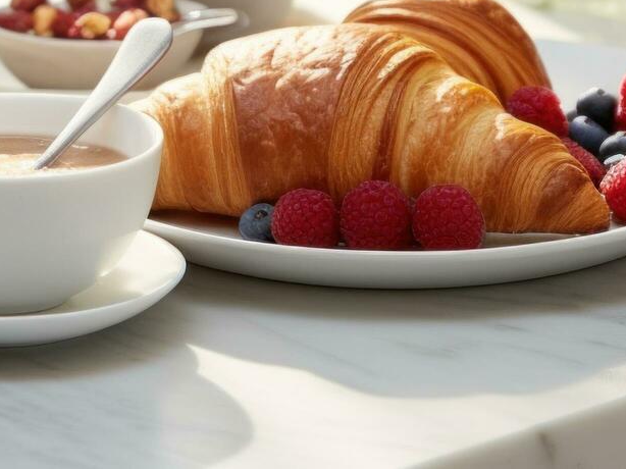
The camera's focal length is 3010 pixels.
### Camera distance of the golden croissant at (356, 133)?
That's 37.8 inches.

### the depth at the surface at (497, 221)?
Maybe 37.9 inches.

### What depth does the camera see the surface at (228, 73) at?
Somewhere near 38.6 inches.

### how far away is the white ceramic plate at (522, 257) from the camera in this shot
Estimated at 36.9 inches.

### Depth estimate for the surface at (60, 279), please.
I'd say 35.1 inches.

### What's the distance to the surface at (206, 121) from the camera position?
It's about 38.4 inches away.

